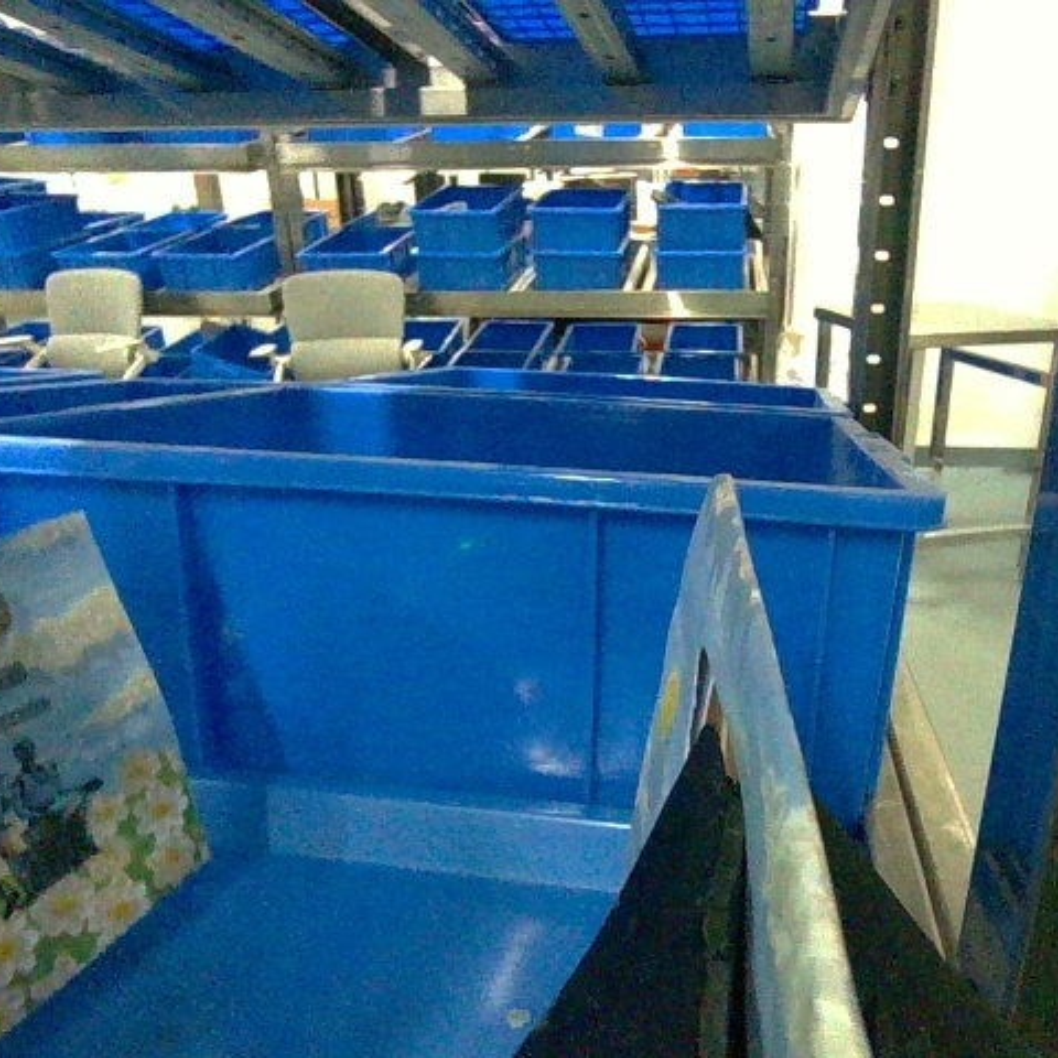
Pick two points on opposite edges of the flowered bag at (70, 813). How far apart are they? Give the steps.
True size ≈ 16.3 cm
Edge pixels: (70, 516), (70, 979)
Size in pixels = 979 - 516 = 463 px
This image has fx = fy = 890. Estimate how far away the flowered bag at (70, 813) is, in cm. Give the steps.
Depth = focal length × true size / size in pixels = 890 × 16.3 / 463 = 31.3 cm
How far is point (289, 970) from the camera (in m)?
0.35
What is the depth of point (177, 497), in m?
0.38
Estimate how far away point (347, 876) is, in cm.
40.4
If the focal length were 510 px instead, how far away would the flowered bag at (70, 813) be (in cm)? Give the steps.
Depth = focal length × true size / size in pixels = 510 × 16.3 / 463 = 18.0 cm
